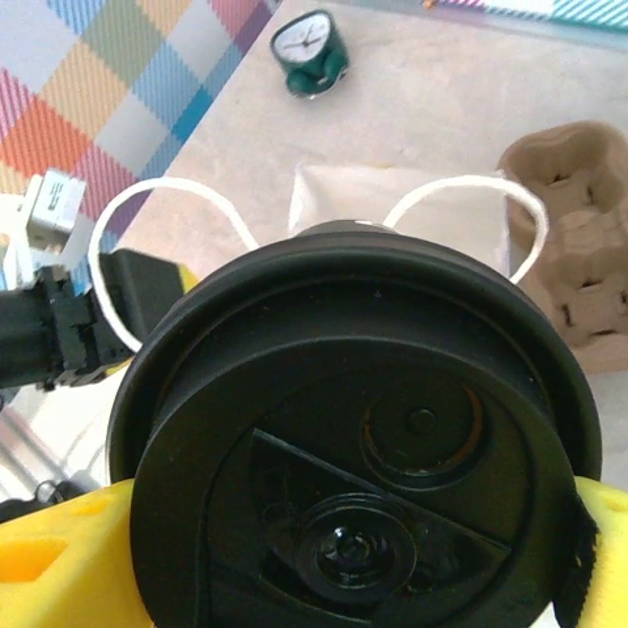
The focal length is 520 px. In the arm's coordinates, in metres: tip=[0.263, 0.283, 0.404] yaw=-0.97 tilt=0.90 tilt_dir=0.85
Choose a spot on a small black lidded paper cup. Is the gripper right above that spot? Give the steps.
Small black lidded paper cup: pixel (357, 433)
Going straight down, the gripper lands at: (352, 509)
Error right in the image ≈ 0.007 m
Error up in the image ≈ 0.010 m
Image right, in the arm's axes = (cos(yaw), sin(yaw)) = (cos(-0.97), sin(-0.97)) = (0.565, -0.825)
Image up, in the arm's axes = (-sin(yaw), cos(yaw)) = (0.825, 0.565)
Move = error right · image right + error up · image up = 0.007 · (0.565, -0.825) + 0.010 · (0.825, 0.565) = (0.012, 0.000) m
Goal = tip + move = (0.263, 0.283) + (0.012, 0.000) = (0.275, 0.283) m
Length of the move = √(0.012² + 0.000²) = 0.012 m
Lined up (within 0.02 m)? 0.012 < 0.02, so yes
